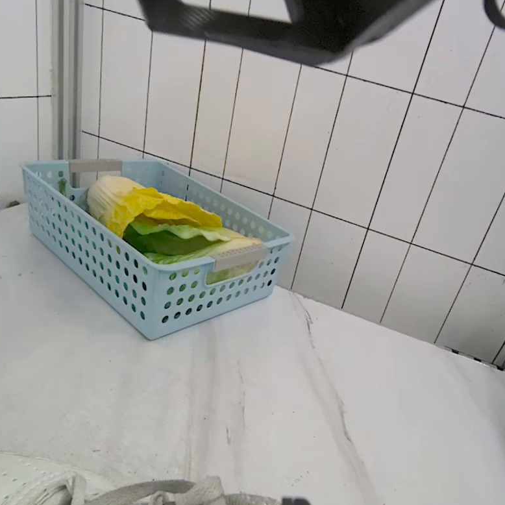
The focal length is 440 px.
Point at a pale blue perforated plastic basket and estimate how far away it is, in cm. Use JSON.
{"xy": [167, 297], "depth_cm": 40.6}
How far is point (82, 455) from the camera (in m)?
0.30
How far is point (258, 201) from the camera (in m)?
0.62
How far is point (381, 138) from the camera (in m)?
0.54
